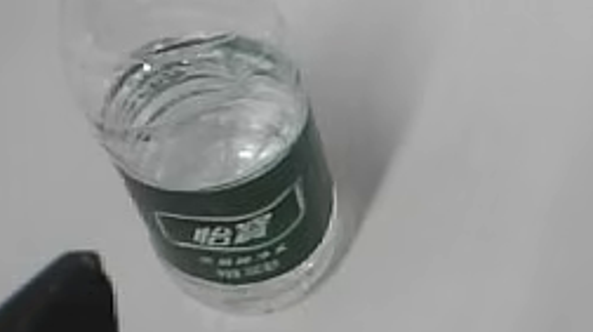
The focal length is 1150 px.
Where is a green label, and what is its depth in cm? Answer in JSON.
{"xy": [245, 234], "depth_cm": 33.3}
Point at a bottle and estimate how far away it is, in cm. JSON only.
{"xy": [182, 71], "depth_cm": 29.6}
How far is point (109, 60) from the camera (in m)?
0.290
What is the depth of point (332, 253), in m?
0.391
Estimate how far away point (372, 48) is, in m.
0.450
